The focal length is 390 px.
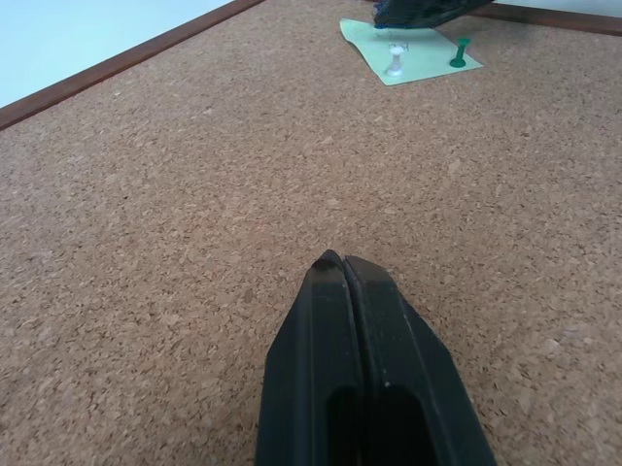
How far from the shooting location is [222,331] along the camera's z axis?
0.326 feet

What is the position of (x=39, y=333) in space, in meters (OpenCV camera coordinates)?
(-0.074, 0.027, 0.103)

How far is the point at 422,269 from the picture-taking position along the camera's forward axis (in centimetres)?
10.8

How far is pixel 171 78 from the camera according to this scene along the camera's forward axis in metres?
0.20

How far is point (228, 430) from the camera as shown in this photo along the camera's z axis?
0.08m

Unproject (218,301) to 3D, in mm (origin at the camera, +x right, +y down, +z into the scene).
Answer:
(-26, 18, 106)

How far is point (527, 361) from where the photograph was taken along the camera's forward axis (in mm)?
89

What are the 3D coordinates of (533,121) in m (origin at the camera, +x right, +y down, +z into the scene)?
(0.089, -0.046, 0.150)

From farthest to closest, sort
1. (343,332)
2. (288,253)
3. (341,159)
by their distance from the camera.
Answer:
(341,159) → (288,253) → (343,332)

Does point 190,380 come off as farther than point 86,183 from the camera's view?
No

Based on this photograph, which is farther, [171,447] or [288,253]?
[288,253]

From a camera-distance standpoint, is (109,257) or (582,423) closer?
(582,423)

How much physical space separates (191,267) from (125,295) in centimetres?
2.0

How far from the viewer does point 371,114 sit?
162 millimetres

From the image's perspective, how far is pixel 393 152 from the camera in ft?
0.47

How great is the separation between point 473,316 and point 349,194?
56 mm

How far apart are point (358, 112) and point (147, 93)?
0.11 metres

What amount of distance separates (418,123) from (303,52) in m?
0.09

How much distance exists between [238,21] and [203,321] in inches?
8.79

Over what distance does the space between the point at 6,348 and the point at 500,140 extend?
17.3cm

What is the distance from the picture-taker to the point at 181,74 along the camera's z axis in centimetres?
20.3

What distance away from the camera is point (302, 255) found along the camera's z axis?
0.374ft

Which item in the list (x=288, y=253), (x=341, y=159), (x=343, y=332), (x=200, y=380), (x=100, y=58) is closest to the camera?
(x=343, y=332)
